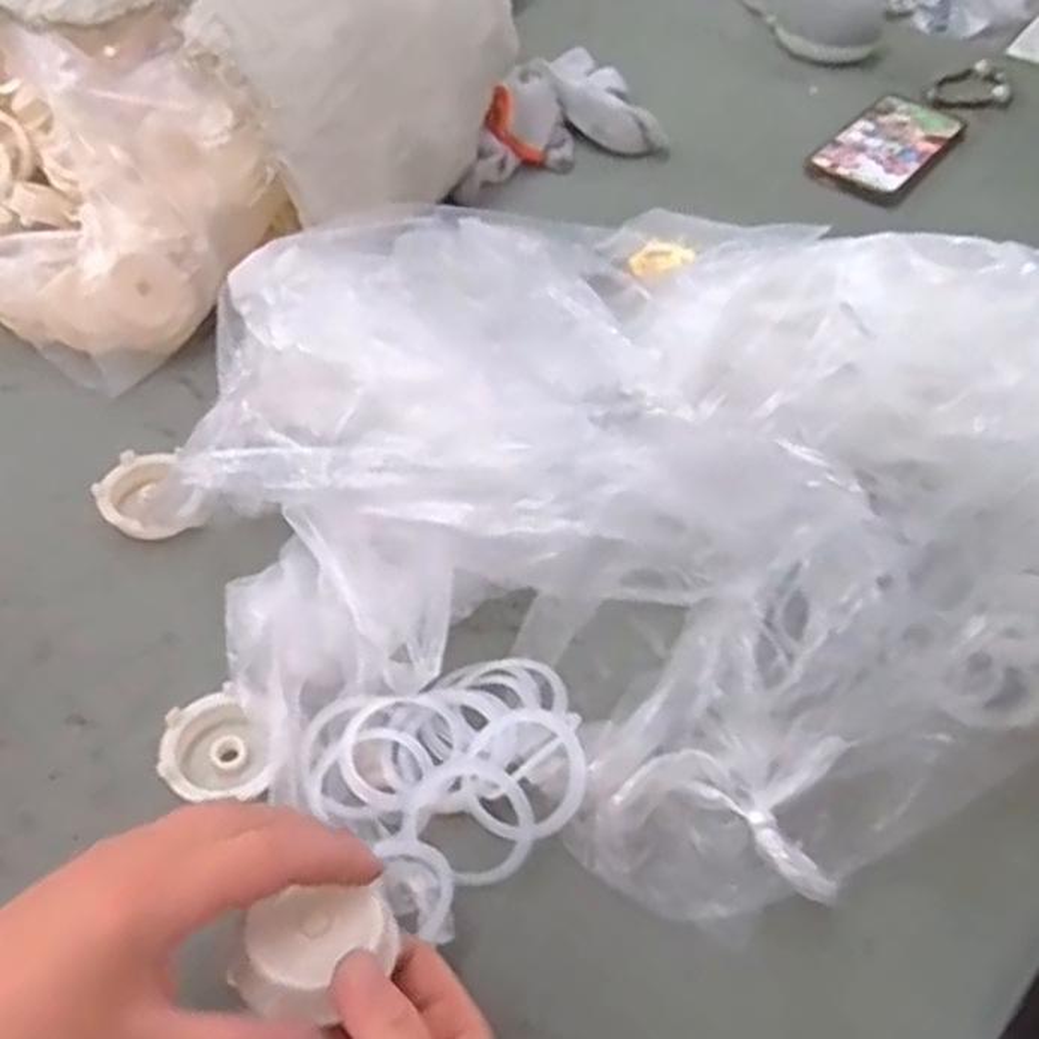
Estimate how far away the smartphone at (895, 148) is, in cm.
84.7
